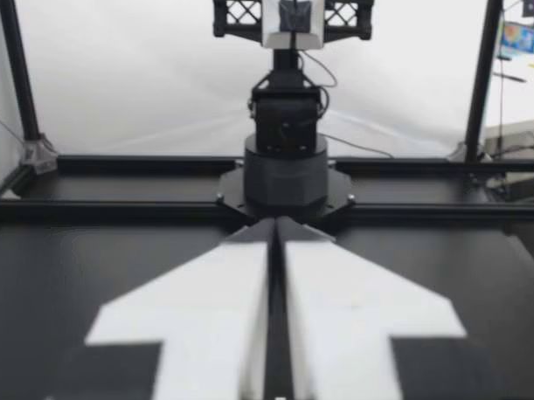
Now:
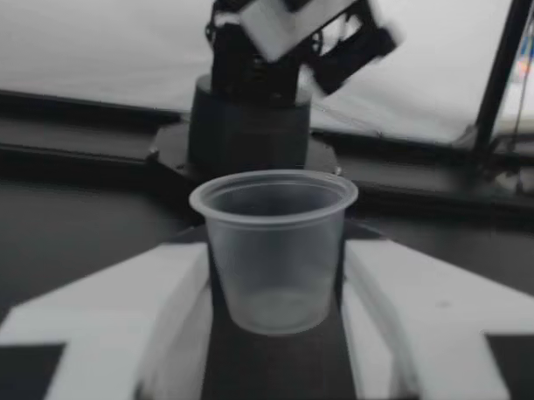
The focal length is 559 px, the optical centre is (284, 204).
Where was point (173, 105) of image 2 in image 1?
[228, 151]
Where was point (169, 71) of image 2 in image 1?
[223, 122]
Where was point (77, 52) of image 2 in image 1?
[152, 118]
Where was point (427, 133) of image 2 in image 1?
[431, 149]
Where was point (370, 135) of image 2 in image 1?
[381, 160]
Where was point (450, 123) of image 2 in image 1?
[446, 141]
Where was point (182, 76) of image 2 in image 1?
[232, 125]
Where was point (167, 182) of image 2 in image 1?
[232, 219]
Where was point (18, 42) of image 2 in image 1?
[109, 116]
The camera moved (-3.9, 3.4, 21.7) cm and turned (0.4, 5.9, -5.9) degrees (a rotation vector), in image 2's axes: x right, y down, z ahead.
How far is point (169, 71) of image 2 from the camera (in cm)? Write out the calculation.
Match in image 1: (223, 122)
Lens distortion: small
With the camera's turn undone = (223, 122) rotated by (-0.4, -5.9, 5.9) degrees = (173, 116)
Shift in y = 116 - 71 = 45 px
Pixels from centre = 116 - 204 = -88 px
Depth = (focal length * move down - pixels from centre * move ahead) / shift = (559 * 3.4 - (-88) * 21.7) / 45 = (1900.6 - (-1909.6)) / 45 = 3810.2 / 45 = 84.7 cm
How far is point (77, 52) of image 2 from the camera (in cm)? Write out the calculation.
Match in image 1: (152, 118)
Lens distortion: small
With the camera's turn undone = (152, 118) rotated by (-0.4, -5.9, 5.9) degrees = (100, 103)
Shift in y = 103 - 52 = 51 px
Pixels from centre = 103 - 204 = -101 px
Depth = (focal length * move down - pixels from centre * move ahead) / shift = (559 * 3.4 - (-101) * 21.7) / 51 = (1900.6 - (-2191.7)) / 51 = 4092.3 / 51 = 80.2 cm
